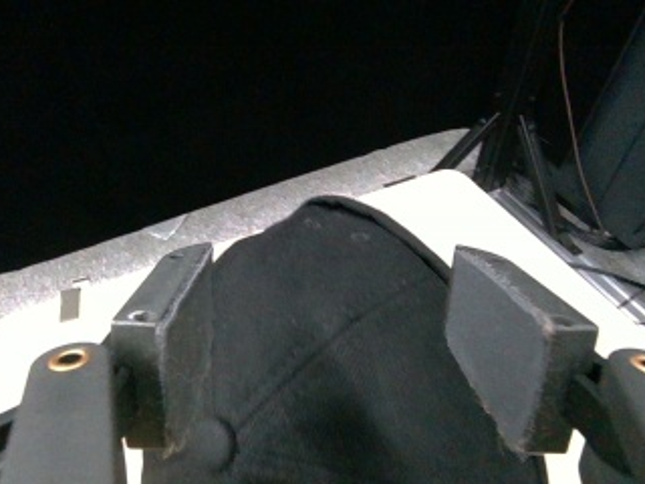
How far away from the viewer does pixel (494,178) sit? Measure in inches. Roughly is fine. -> About 62 in.
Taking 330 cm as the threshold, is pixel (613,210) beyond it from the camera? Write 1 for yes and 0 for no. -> 0
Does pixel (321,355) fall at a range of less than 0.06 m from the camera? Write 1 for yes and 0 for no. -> 0
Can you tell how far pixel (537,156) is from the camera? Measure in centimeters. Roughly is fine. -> About 143 cm.
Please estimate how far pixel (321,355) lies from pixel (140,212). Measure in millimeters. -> About 1147 mm.
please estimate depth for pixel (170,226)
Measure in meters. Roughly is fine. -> About 1.29 m.
